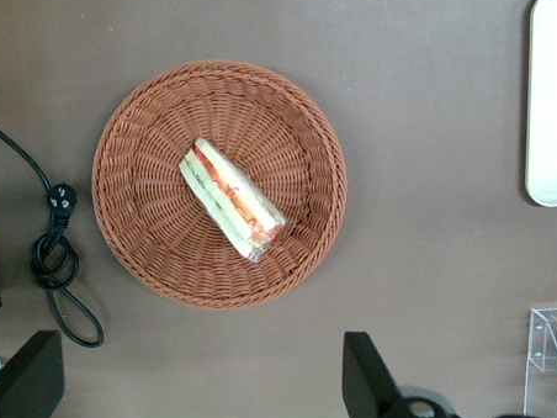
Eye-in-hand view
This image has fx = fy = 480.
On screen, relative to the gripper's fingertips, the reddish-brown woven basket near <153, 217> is higher.
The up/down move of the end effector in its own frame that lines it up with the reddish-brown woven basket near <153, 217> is 2.4 in down.
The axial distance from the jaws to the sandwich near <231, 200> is 13.6 in.
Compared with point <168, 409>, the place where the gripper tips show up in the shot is higher.
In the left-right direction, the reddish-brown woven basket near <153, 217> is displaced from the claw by 3.8 in left.
